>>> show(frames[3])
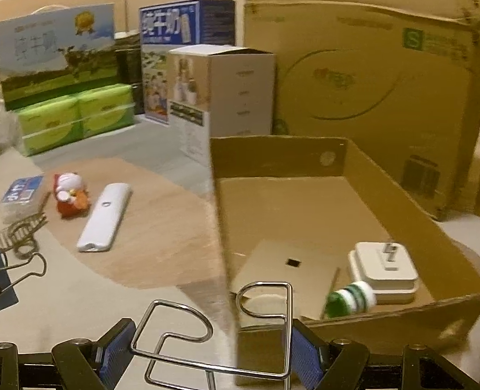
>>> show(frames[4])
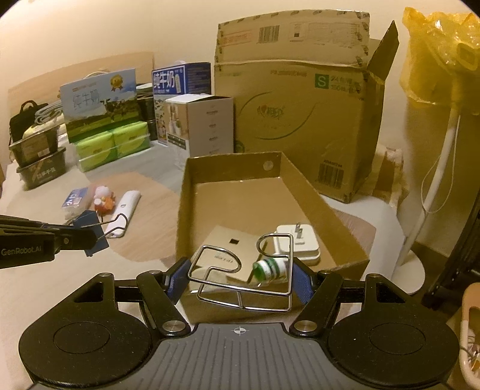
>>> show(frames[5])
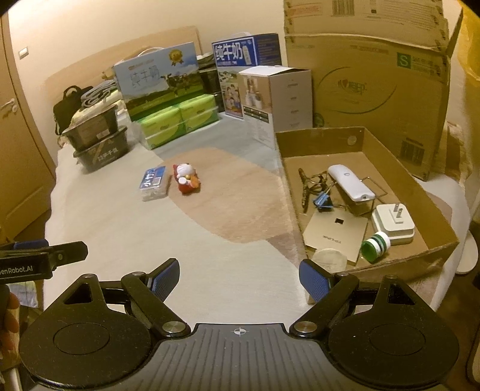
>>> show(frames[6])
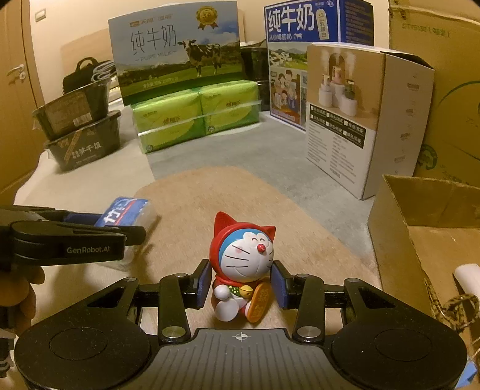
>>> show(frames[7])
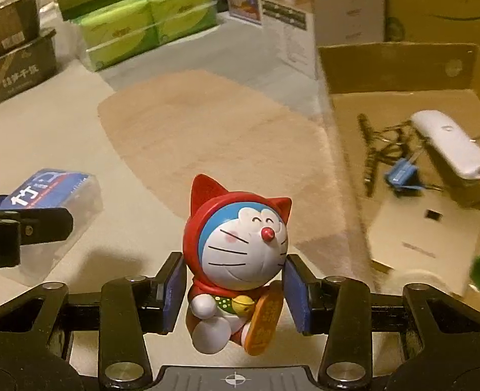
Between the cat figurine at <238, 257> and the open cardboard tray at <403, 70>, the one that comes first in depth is the cat figurine.
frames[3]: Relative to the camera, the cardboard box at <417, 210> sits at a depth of 13.0 inches.
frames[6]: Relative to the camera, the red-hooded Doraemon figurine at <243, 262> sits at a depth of 4.8 inches.
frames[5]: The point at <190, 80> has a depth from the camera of 25.5 inches.
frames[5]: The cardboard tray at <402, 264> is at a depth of 7.5 inches.
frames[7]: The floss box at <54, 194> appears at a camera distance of 8.1 inches.
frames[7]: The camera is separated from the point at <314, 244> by 11.2 inches.
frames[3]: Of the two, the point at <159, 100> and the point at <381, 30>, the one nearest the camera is the point at <381, 30>.
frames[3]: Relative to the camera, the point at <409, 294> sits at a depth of 11.2 inches.
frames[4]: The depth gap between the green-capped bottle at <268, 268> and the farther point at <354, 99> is 2.4 inches.
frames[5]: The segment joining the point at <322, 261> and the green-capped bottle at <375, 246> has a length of 3.2 inches.
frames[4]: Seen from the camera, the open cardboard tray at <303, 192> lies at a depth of 15.5 inches.
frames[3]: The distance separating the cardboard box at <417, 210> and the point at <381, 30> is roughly 9.8 inches.
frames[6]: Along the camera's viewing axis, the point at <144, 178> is 13.5 inches out.
